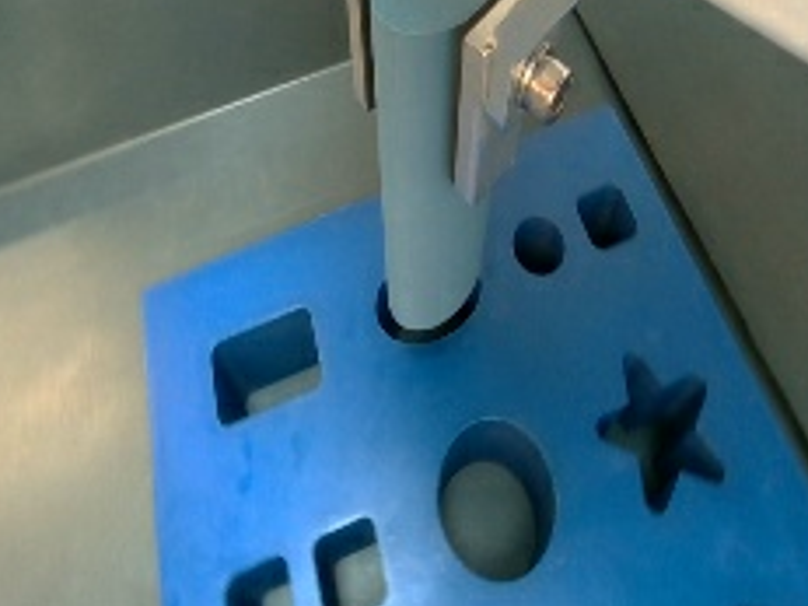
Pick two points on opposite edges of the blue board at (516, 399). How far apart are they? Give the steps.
Real size: about 24.2 cm
Edge pixels: (152, 407), (764, 395)
Size in the image = sqrt((764 - 152)^2 + (407 - 395)^2) = 612 px
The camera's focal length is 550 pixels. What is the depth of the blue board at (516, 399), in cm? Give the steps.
Distance from the camera = focal length * real size / size in the image = 550 * 24.2 / 612 = 21.7 cm
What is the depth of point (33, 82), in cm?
30.7
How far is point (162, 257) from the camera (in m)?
0.307
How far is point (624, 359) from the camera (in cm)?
22.0
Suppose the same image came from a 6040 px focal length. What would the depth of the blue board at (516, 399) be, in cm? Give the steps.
Distance from the camera = focal length * real size / size in the image = 6040 * 24.2 / 612 = 238.8 cm
